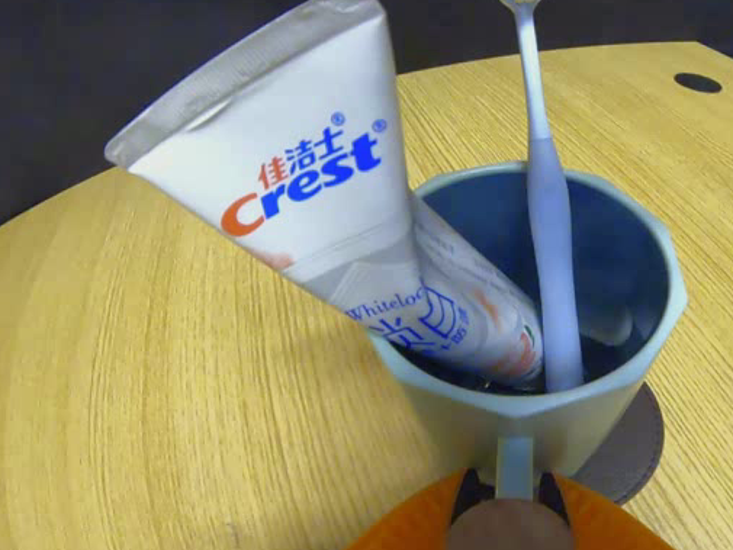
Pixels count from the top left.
the wooden table at (151, 401) z-depth - 285 mm
point (296, 465) camera depth - 234 mm
sensor-to-dark round coaster at (627, 453) distance - 180 mm
depth reading for point (417, 42) - 405 mm
closest to lens, point (460, 96) or point (729, 214) - point (729, 214)
less depth (point (336, 343) vs point (209, 266)) - point (336, 343)
camera range to point (671, 109) - 390 mm
range the wooden table at (151, 401) to point (296, 465) - 122 mm
